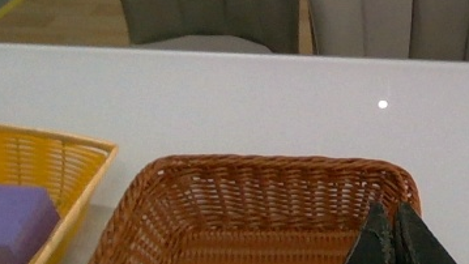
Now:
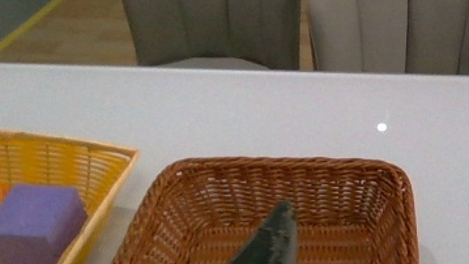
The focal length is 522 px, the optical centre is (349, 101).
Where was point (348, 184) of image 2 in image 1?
[347, 187]
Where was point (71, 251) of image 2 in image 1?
[36, 262]
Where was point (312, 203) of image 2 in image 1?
[308, 206]
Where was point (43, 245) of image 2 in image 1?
[6, 253]
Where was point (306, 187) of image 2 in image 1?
[301, 189]
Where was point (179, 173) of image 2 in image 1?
[161, 172]
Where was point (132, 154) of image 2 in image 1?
[110, 149]
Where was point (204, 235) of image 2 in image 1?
[188, 241]
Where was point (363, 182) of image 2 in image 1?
[364, 184]
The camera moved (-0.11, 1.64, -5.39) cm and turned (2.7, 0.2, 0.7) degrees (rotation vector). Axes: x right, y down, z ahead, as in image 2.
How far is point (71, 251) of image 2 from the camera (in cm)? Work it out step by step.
Match in image 1: (36, 262)
Lens distortion: small
With the camera's turn undone = (36, 262) rotated by (-2.7, -0.2, -0.7) degrees = (31, 294)
Parallax in y = 294 - 251 = 43 px
Pixels from centre = 294 - 101 = 193 px
Depth = (focal length · move down - pixels from centre · move ahead) / parallax = (522 · 1.64 - 193 · (-5.39)) / 43 = (856.08 - (-1040.27)) / 43 = 1896.35 / 43 = 44.1 cm
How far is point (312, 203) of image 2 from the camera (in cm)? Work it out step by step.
Match in image 1: (308, 206)
Lens distortion: small
With the camera's turn undone = (308, 206) rotated by (-2.7, -0.2, -0.7) degrees = (307, 232)
Parallax in y = 232 - 203 = 29 px
Pixels from centre = 232 - 101 = 131 px
Depth = (focal length · move down - pixels from centre · move ahead) / parallax = (522 · 1.64 - 131 · (-5.39)) / 29 = (856.08 - (-706.09)) / 29 = 1562.17 / 29 = 53.9 cm
